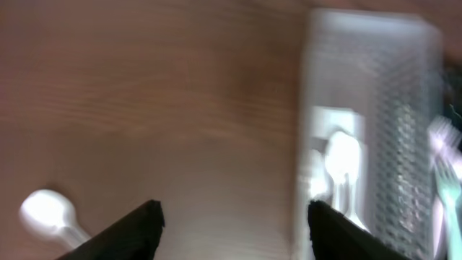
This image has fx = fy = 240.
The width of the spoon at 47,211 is 59 millimetres.
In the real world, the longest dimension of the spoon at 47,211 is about 102 millimetres.
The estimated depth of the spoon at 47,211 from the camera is 317 millimetres.
